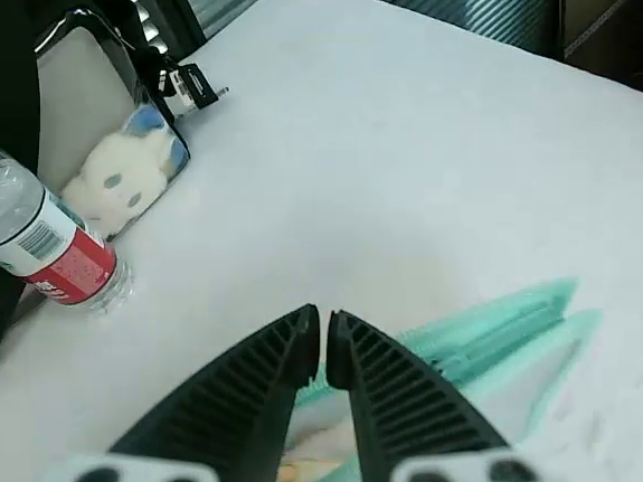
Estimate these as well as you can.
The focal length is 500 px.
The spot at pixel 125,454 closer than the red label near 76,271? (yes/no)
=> Yes
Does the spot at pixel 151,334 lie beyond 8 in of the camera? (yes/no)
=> Yes
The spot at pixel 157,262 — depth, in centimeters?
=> 45.6 cm
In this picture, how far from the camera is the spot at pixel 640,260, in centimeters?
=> 34.7 cm
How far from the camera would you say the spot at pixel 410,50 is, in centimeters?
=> 52.6 cm
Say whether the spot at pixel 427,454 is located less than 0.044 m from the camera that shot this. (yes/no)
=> No
